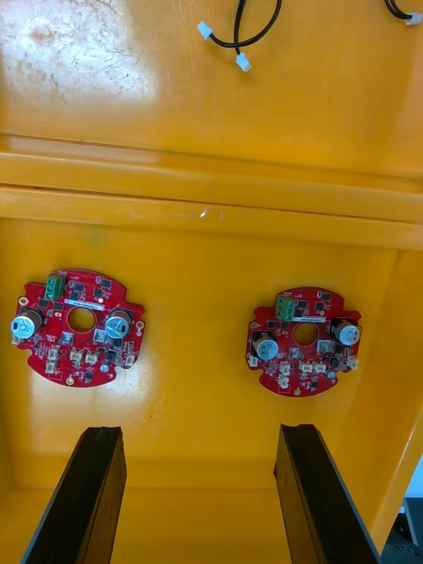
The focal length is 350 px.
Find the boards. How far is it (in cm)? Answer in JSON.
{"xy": [88, 352], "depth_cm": 25.7}
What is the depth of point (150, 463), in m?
0.317
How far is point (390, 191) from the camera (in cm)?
17.6
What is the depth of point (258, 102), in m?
0.216
